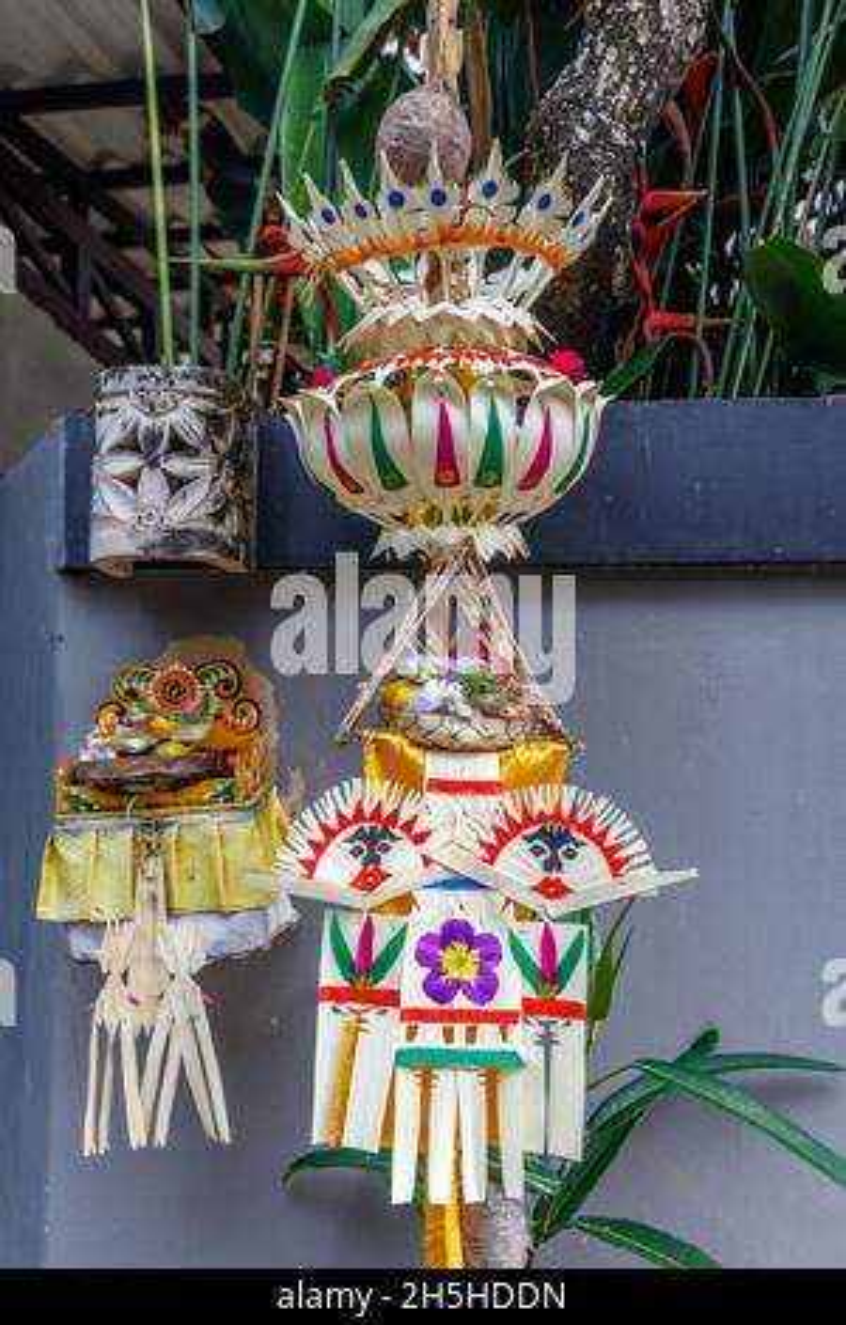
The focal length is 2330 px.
Operator: Estimate the physical length of the green leaf at (607, 1143) from the picture. (Unit: feet)
Robot: 1 foot
Operator: is the green leaf at (607, 1143) over 0.3 feet wide
Answer yes or no.
Robot: no
Operator: Estimate the physical length of the white bowl-shaped ornament at (449, 446) from the picture. (Unit: feet)
Robot: 1 foot
Operator: The gantung-gantungan ornament at (164, 872) — how wide is it in reality (feet)?
Robot: 1 foot
Operator: How far is the white bowl-shaped ornament at (449, 446) located from the yellow cloth tassel at (184, 849) (feet)?
Robot: 2 feet
Operator: What is the distance between the camera and the white bowl-shaped ornament at (449, 446) (feet)?
Robot: 8 feet
Operator: What distance is the green leaf at (607, 1143) from the camera at (feet)?
Robot: 8 feet
Operator: The length of the gantung-gantungan ornament at (164, 872) is what (feet)?
Robot: 2 feet
